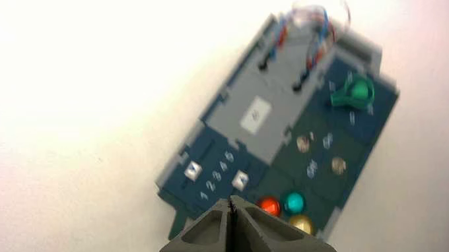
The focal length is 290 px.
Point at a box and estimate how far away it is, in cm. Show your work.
Position in the image: (281, 132)
Endpoints: (212, 100), (349, 195)
Size in the image = sqrt((349 - 212)^2 + (195 - 100)^2) = 167 px
Physical size ≈ 22.1 cm
Depth = focal length * physical size / size in the image = 290 * 22.1 / 167 = 38.4 cm
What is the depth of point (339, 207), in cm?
36.9
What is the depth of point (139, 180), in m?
0.441
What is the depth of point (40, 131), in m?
0.446
